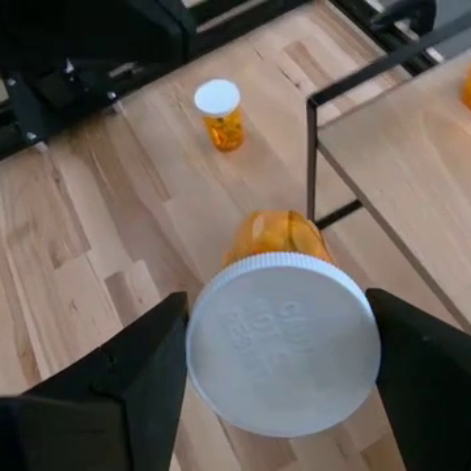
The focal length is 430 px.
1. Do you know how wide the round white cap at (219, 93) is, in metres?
Close to 0.044 m.
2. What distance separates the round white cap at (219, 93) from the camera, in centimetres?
Estimated at 42.6 cm.
